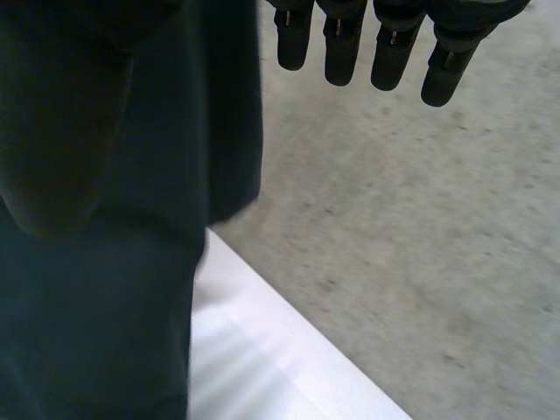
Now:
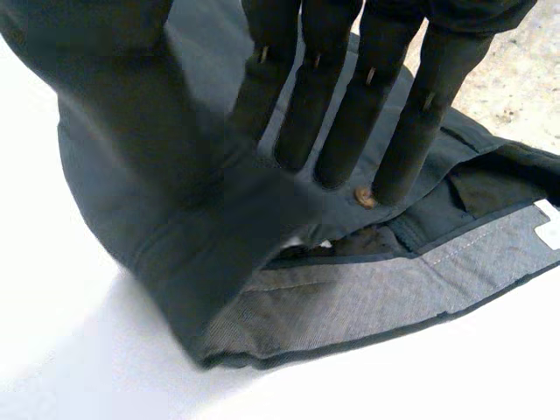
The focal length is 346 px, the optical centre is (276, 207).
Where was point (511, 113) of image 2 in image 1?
[332, 282]
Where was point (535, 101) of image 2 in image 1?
[352, 272]
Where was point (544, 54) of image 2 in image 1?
[354, 227]
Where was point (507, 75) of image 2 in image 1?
[325, 243]
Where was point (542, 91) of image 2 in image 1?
[357, 263]
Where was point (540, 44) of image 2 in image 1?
[350, 217]
